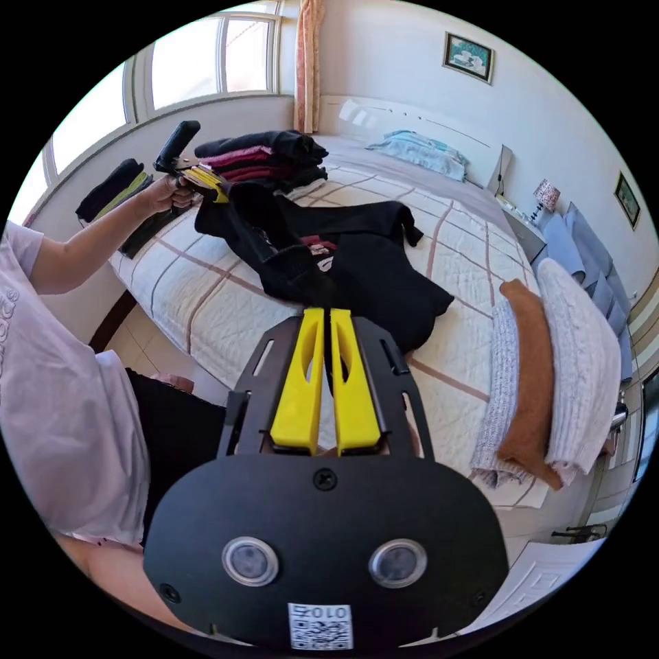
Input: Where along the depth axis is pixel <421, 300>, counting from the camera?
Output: Approximately 32.9 cm
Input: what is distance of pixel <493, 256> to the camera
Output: Approximately 47.9 cm
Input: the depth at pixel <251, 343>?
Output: Approximately 29.9 cm
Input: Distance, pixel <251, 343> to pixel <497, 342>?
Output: Approximately 44.2 cm
